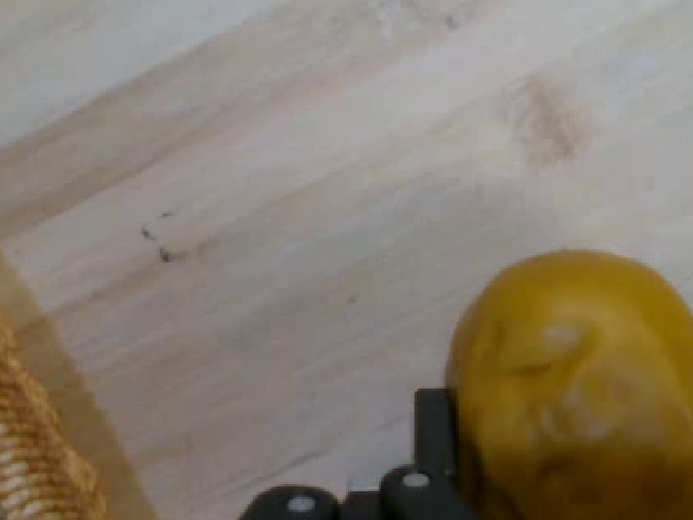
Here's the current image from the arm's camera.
Which of the yellow-orange fruit at (590, 425) and the spot at pixel (355, 425) is the camera farther from?
The spot at pixel (355, 425) is the farther one.
Is the spot at pixel (415, 226) or the spot at pixel (523, 439) the nearer one?
The spot at pixel (523, 439), I think.
How far do you reckon the yellow-orange fruit at (590, 425) is from the spot at pixel (523, 439) in inches?
My estimate is 0.4 inches.
is the spot at pixel (510, 386) further away than 13 inches from cam
No
From where the camera sits, does the spot at pixel (298, 215) lie nearer than the spot at pixel (527, 493)?
No
